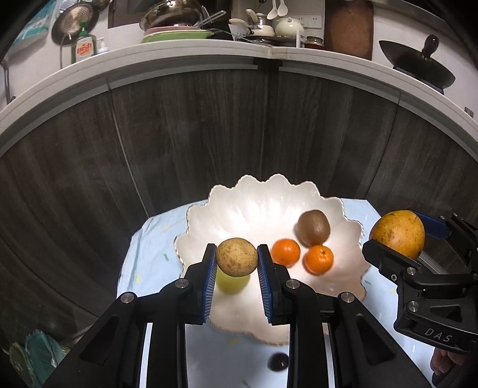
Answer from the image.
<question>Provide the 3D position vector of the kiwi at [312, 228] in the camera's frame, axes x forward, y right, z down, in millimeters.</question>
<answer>(273, 121, 41)</answer>
